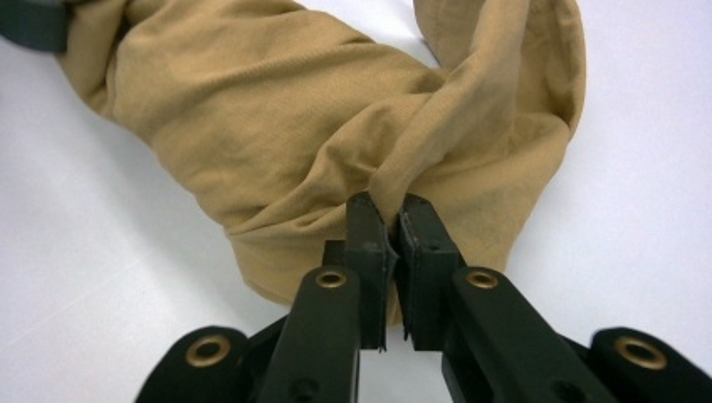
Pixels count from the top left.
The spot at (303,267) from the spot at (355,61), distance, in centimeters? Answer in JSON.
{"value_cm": 6.2}
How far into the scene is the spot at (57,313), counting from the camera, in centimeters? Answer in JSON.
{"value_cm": 13.5}
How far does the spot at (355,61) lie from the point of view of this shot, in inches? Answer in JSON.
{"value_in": 4.2}
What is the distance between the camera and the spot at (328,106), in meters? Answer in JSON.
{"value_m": 0.104}
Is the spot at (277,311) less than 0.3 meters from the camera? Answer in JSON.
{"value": true}
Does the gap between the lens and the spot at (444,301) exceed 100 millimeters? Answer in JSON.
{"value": false}
